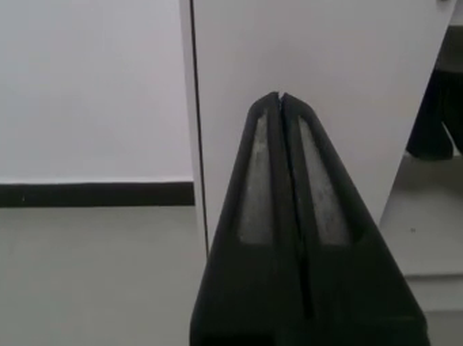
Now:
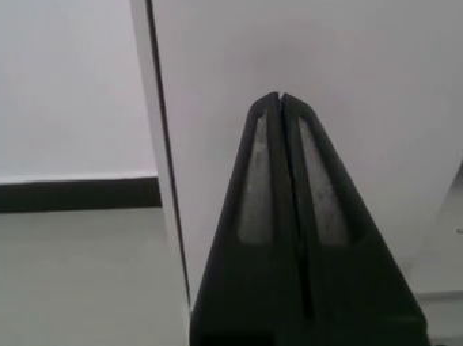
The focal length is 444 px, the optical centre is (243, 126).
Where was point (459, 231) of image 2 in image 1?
[412, 229]
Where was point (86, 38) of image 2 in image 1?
[137, 79]
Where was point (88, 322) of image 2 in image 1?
[130, 291]
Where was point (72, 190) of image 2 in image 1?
[116, 190]
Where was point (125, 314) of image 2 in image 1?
[158, 286]
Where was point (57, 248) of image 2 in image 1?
[104, 235]
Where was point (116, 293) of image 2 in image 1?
[150, 271]
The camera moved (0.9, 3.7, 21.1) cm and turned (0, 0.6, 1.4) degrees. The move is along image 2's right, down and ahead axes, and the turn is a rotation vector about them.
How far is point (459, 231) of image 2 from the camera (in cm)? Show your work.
Same point in image 1: (412, 229)
Lens distortion: small
Without the rotation = (412, 229) rotated by (0, -0.6, -1.4) degrees = (409, 225)
Shift in x = 409 - 459 = -50 px
Pixels from centre = 409 - 243 = 166 px
Depth = (focal length * move right - pixels from centre * move ahead) / shift = (444 * 0.9 - 166 * 21.1) / (-50) = (399.6 - 3502.6) / (-50) = -3103 / (-50) = 62.1 cm
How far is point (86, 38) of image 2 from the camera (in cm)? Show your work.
Same point in image 1: (137, 79)
Lens distortion: small
Without the rotation = (137, 79) rotated by (0, -0.6, -1.4) degrees = (131, 82)
Shift in x = 131 - 86 = 45 px
Pixels from centre = 131 - 243 = -112 px
Depth = (focal length * move right - pixels from centre * move ahead) / shift = (444 * 0.9 - (-112) * 21.1) / 45 = (399.6 - (-2363.2)) / 45 = 2762.8 / 45 = 61.4 cm
